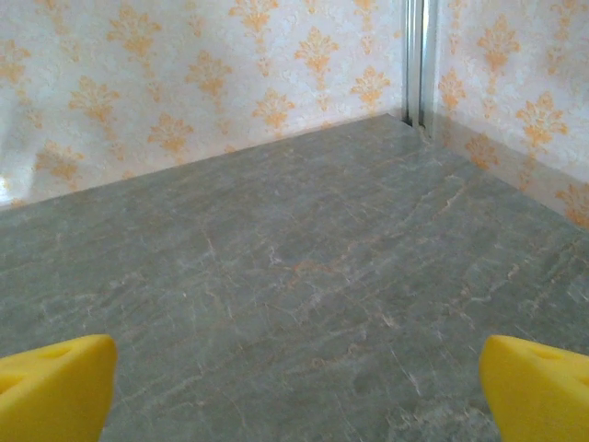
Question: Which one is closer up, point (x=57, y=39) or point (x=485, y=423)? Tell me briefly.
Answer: Closer: point (x=485, y=423)

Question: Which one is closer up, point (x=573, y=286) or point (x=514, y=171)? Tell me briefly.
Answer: Closer: point (x=573, y=286)

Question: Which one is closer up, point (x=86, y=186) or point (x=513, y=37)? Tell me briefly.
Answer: Closer: point (x=513, y=37)

